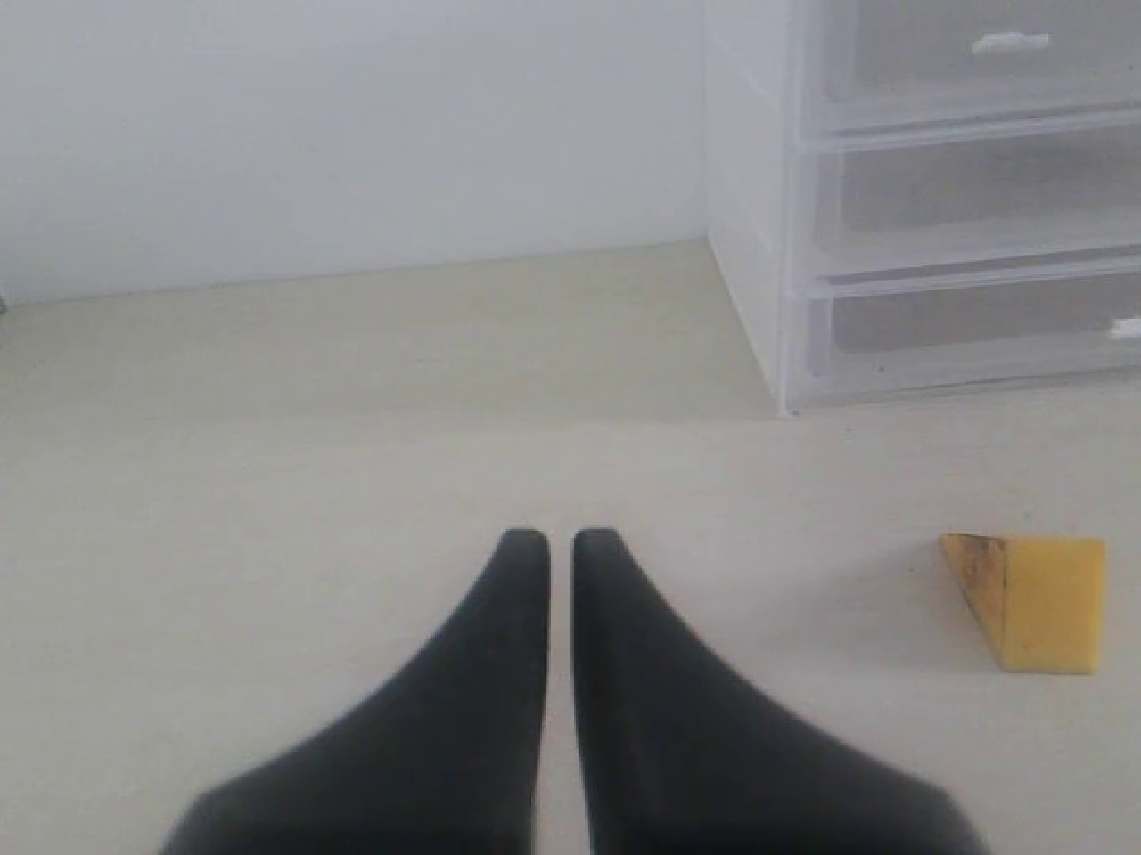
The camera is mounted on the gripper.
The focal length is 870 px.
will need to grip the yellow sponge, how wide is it 1.8 inches
